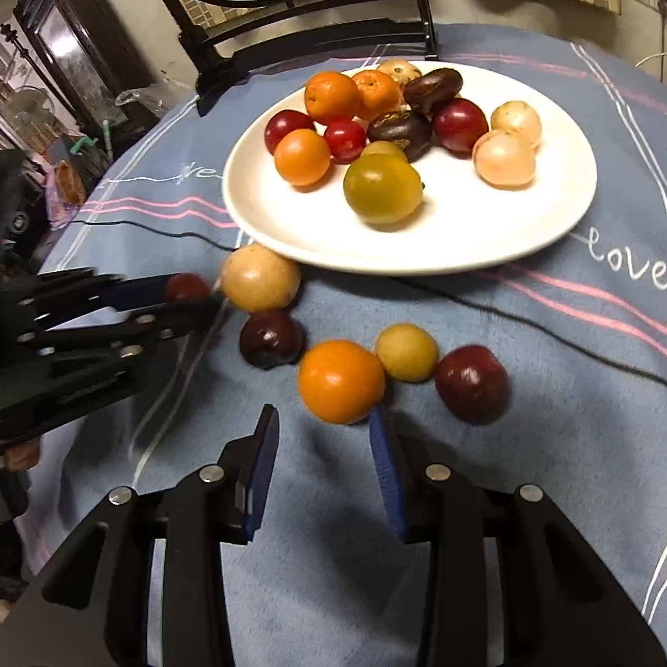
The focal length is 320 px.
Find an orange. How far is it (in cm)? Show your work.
Location: (342, 382)
Edges: (297, 382), (386, 382)
Span in the image = 386 - 297 = 89 px
Actual span ≈ 3.6 cm
Depth = focal length * actual span / span in the image = 320 * 3.6 / 89 = 12.9 cm
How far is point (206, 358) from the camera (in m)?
0.18
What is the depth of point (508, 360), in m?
0.13
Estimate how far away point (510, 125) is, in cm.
14.5
